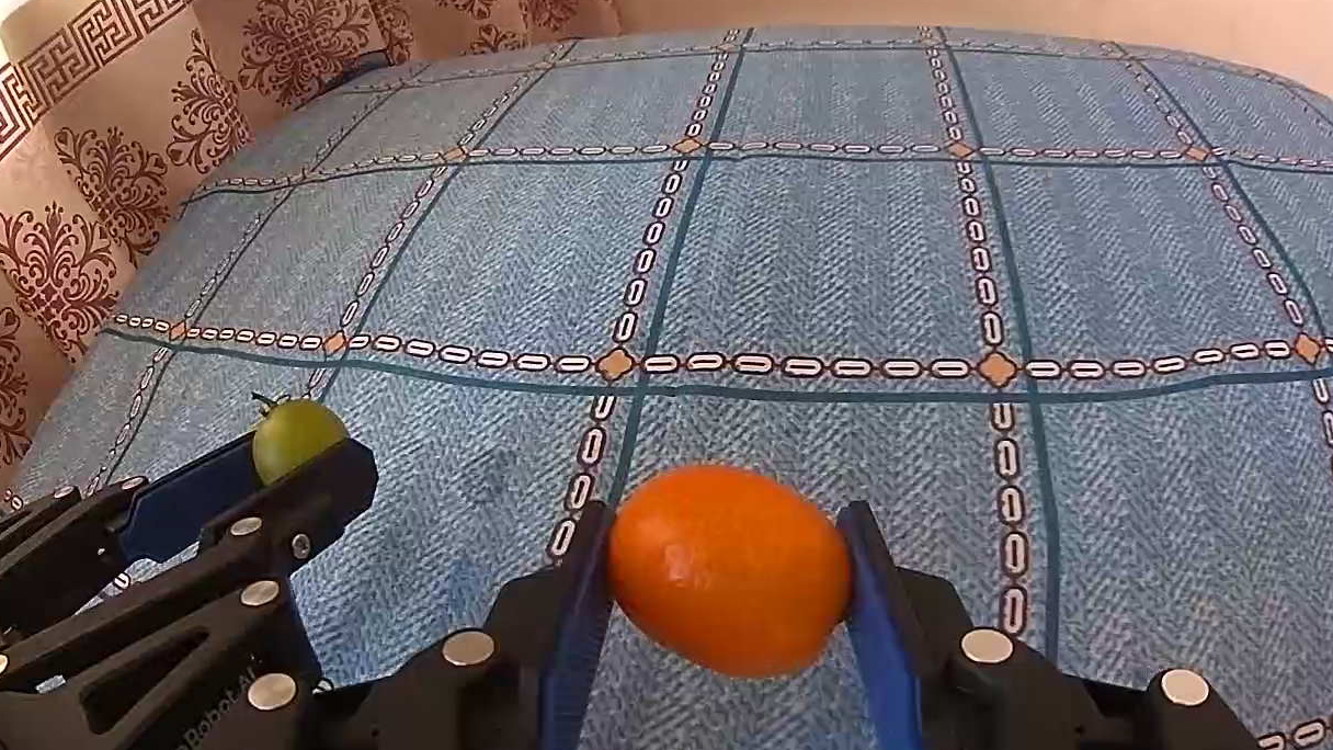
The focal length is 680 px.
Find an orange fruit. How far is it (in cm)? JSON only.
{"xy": [726, 566], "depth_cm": 9.7}
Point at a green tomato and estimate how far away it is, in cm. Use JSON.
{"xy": [299, 428], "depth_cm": 14.6}
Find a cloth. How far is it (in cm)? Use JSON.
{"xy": [1146, 353], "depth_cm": 19.7}
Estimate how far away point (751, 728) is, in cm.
14.6
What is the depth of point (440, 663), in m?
0.070
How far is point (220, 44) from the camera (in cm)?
42.4
